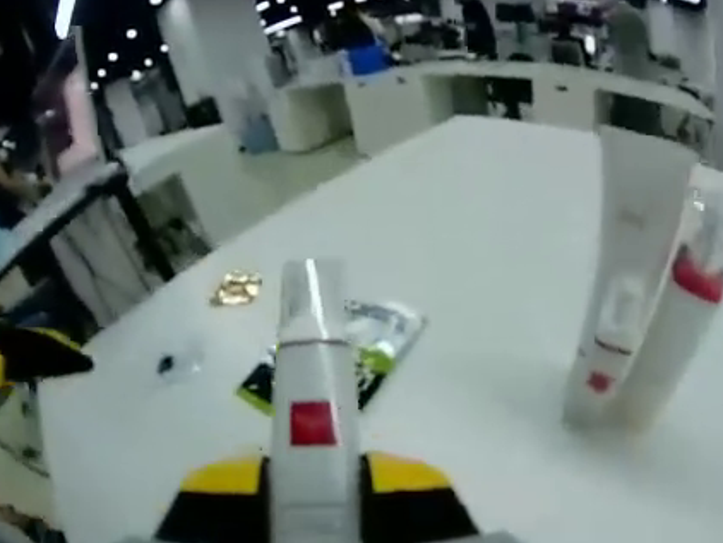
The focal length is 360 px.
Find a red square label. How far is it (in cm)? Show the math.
Position in the image: (310, 418)
Endpoints: (290, 423), (333, 423)
Size in pixels = 333 − 290 = 43 px
Actual size ≈ 1.3 cm
Depth = focal length × actual size / size in pixels = 360 × 1.3 / 43 = 10.9 cm
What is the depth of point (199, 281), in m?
0.491
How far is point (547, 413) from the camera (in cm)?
21.8
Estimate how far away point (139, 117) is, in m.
4.561
